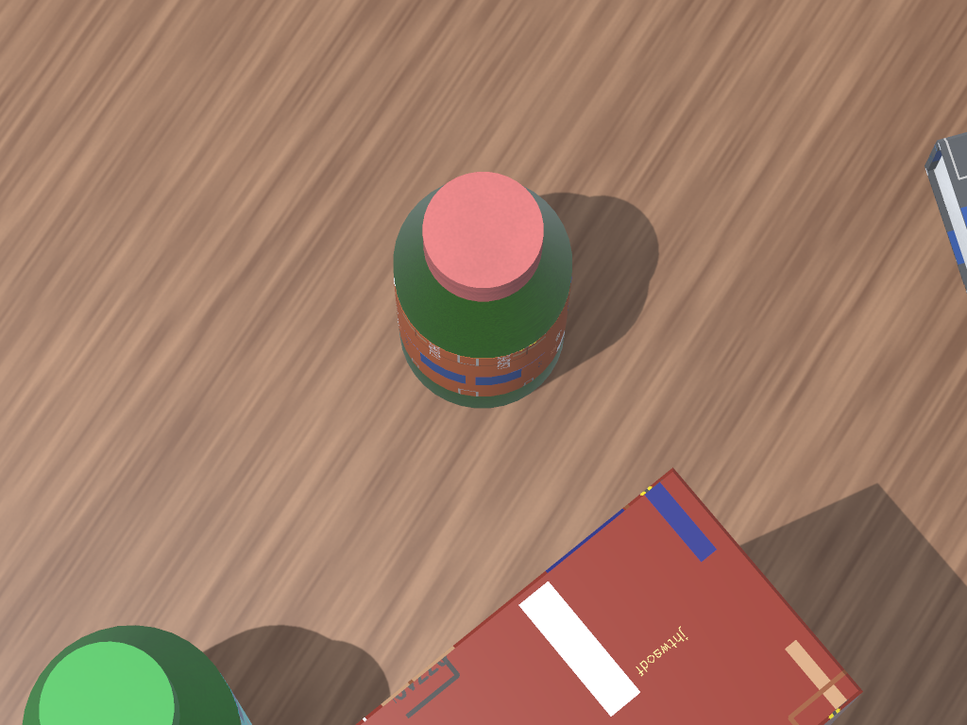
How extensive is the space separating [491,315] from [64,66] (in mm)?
173

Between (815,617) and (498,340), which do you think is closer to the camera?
(498,340)

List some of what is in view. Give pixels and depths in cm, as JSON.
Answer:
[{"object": "bottle", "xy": [482, 290], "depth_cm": 73.9}]

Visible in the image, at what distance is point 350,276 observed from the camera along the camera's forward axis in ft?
2.756

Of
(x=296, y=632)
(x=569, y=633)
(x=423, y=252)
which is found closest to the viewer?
(x=569, y=633)

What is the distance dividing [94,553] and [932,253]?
9.76 inches

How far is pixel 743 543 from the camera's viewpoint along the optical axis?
822mm

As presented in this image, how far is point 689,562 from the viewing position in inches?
25.42

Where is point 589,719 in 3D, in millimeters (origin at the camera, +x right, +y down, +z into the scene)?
(23, 76, 638)

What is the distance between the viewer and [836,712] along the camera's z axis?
639 millimetres

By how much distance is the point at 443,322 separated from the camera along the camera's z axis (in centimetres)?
76.0

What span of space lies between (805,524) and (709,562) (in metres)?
0.182

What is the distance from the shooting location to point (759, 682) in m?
0.640

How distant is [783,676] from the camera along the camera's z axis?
0.640 m

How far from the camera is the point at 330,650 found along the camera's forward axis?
2.674 ft

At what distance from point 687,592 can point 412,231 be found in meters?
0.158

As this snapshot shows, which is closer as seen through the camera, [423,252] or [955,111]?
[423,252]

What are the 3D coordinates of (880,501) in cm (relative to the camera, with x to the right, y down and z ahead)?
(10.9, 3.8, 82.5)
